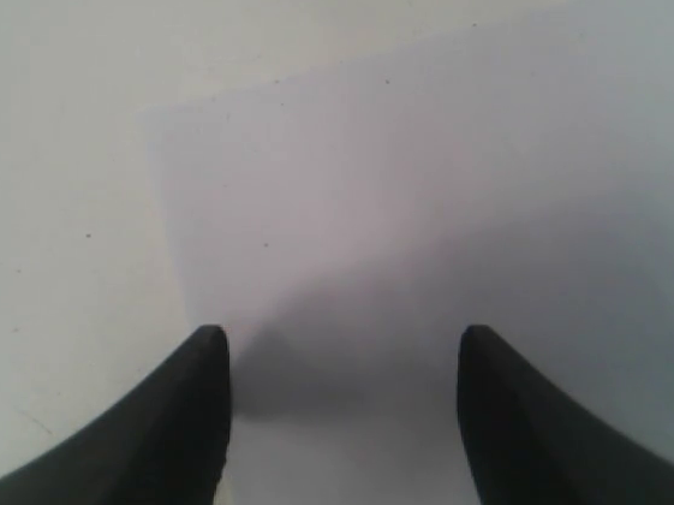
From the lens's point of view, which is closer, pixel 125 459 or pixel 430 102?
pixel 125 459

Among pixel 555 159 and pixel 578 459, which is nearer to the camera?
pixel 578 459

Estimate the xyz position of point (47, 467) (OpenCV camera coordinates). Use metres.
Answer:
(-0.034, 0.025, 0.073)

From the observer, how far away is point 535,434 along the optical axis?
81 millimetres

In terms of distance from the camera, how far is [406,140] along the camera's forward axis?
142mm

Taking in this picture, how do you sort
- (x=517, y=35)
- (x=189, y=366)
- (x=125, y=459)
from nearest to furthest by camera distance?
(x=125, y=459), (x=189, y=366), (x=517, y=35)

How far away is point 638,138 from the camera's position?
14.5 centimetres

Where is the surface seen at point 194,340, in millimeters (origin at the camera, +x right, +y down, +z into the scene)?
(-26, 16, 109)

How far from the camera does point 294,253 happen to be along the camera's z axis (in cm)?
13.5

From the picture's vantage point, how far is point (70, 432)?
12.5cm

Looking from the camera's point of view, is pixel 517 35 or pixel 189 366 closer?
pixel 189 366

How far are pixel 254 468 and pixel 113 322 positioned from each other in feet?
0.141

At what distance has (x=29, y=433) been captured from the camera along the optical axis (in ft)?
0.410

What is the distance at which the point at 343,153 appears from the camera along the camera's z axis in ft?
0.460

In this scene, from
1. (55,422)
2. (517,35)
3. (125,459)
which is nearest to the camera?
(125,459)

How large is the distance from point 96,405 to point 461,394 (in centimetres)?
7.5

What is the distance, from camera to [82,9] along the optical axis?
0.143 metres

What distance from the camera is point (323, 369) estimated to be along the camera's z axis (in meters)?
0.130

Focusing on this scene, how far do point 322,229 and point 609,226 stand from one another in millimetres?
68

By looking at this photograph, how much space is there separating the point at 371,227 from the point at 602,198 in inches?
2.20

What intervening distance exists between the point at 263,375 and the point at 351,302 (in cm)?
2.5

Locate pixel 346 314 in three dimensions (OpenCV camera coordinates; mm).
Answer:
(2, 14, 133)

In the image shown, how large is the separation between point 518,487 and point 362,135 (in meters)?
0.084
